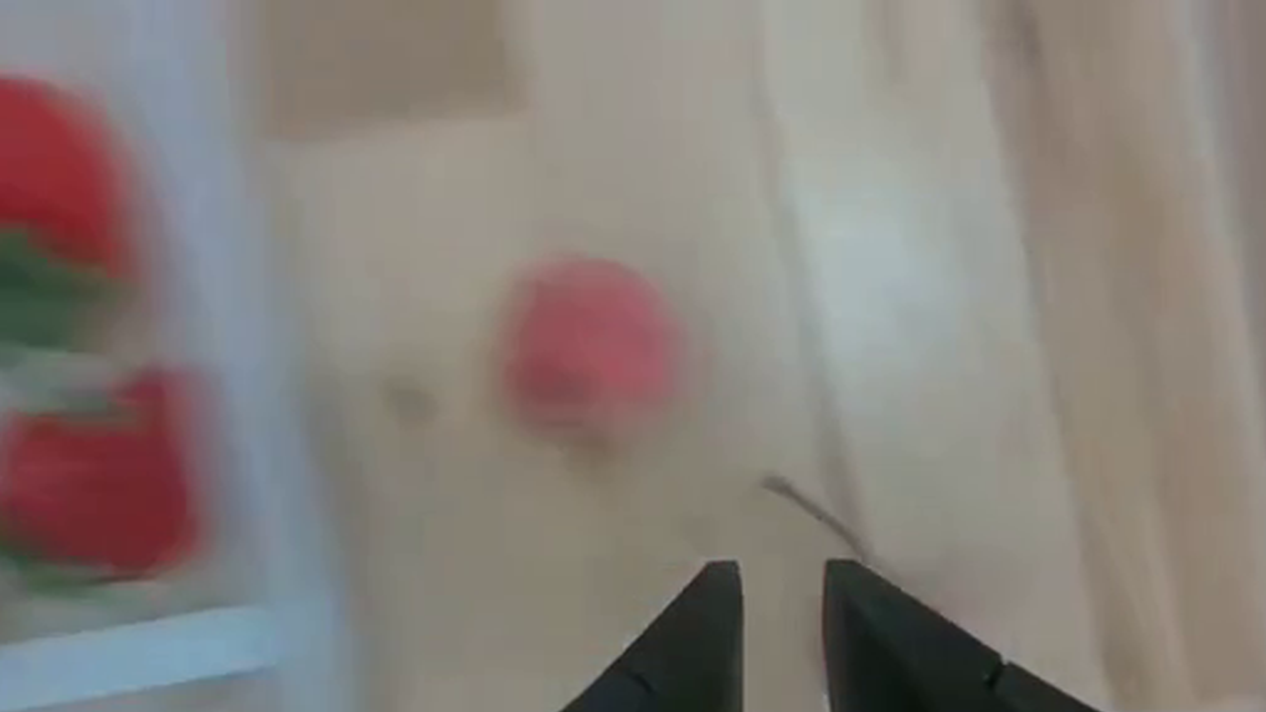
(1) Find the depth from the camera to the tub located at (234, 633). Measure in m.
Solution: Approximately 0.143 meters
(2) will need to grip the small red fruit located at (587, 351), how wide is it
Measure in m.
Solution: Approximately 0.033 meters
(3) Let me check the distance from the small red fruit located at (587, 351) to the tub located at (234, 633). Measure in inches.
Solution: Approximately 3.2 inches
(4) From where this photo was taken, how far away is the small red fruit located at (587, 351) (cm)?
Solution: Approximately 13.2 centimeters
